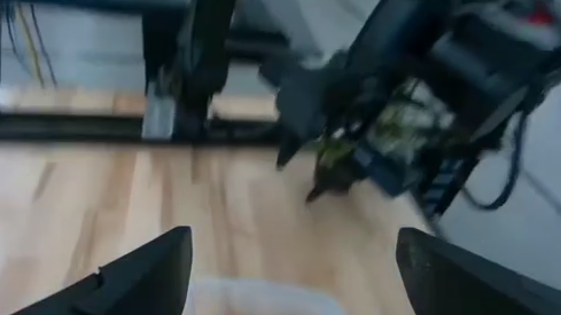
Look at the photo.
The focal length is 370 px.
How far away from the viewer does the spot at pixel (x=244, y=183) sit (cm)? 59.6 centimetres
Measured from the camera, is the spot at pixel (x=170, y=234) farther than the spot at pixel (x=272, y=260)? Write 1 for yes and 0 for no. 0
Give me the range from the camera to the spot at pixel (x=459, y=304). Answer in cm. 7.9 centimetres
